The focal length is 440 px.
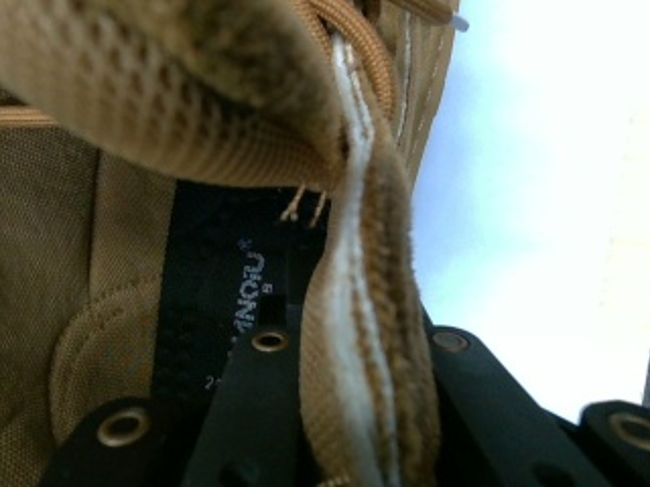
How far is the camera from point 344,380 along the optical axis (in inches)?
2.43

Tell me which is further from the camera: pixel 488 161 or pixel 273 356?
pixel 488 161

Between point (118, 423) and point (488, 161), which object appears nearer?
point (118, 423)

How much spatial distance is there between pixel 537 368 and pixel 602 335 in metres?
0.032

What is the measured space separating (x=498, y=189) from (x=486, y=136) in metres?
0.024

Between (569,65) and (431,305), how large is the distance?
0.121m

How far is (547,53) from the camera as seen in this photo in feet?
0.649

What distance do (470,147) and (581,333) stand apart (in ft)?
0.321

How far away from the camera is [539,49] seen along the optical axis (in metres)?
0.198

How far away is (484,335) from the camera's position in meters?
0.210

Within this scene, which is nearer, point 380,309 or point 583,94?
point 380,309

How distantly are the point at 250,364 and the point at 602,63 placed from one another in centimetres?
20.5

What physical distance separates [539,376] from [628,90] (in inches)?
5.15

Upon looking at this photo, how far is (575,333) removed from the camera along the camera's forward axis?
205mm

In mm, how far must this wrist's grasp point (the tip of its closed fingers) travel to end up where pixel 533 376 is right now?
145

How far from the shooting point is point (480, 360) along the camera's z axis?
7.4 centimetres

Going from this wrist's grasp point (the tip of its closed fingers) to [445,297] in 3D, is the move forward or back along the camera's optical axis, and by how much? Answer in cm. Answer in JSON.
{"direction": "forward", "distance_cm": 9.7}

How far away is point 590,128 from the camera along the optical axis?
7.81 inches

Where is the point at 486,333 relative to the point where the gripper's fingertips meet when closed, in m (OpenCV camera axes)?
(0.073, 0.035, 0.097)

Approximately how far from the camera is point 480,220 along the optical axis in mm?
205

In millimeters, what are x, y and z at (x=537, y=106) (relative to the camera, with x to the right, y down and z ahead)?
(93, -60, 200)

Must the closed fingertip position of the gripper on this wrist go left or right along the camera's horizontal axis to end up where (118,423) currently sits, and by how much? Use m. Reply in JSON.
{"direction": "left", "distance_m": 0.030}

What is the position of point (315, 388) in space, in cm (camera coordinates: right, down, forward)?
(-0.1, 2.1, 6.4)

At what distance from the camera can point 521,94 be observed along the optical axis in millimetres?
200

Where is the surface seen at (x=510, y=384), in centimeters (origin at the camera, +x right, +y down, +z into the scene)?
(2.8, 2.1, 6.8)
